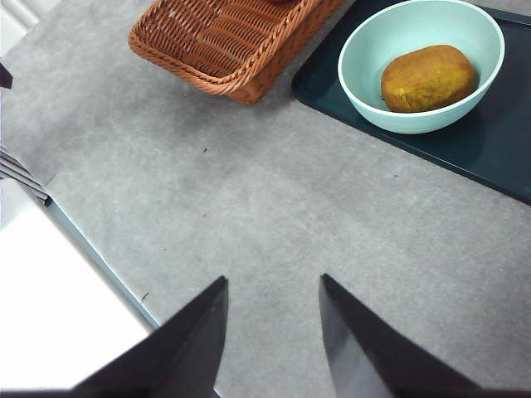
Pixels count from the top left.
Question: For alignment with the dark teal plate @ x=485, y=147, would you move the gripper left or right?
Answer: right

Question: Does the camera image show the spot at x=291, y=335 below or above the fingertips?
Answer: below

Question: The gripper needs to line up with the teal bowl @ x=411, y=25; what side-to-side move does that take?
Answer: right: 0.123 m

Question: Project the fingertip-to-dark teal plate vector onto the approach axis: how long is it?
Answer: around 0.187 m

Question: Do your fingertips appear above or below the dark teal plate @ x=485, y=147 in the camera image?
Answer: below

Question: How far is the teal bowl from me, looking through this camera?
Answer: around 0.331 m

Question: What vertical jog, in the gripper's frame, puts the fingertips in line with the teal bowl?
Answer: up: 0.094 m

